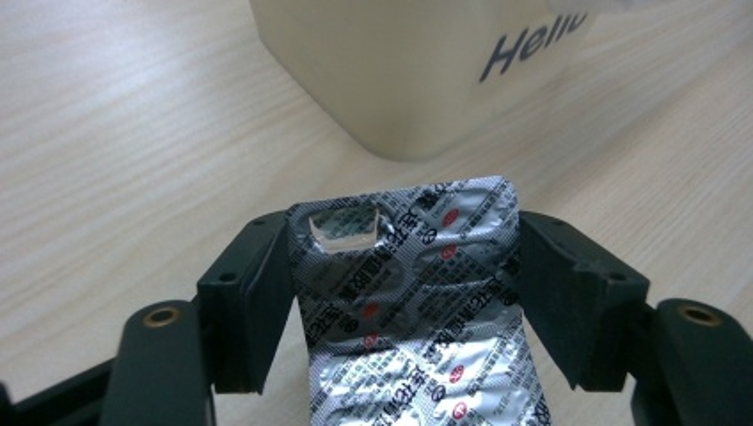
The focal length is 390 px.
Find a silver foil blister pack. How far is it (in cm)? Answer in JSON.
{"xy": [404, 252], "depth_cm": 9.2}
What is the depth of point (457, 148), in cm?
18.7
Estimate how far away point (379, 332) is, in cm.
9.5
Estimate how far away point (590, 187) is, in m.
0.179
